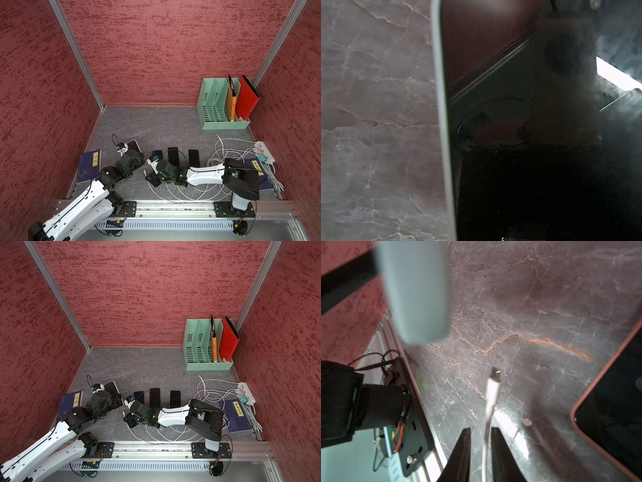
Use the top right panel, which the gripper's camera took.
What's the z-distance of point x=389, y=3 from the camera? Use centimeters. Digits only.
25.0
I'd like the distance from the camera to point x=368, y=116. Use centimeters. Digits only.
22.7
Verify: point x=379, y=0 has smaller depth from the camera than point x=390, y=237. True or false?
false
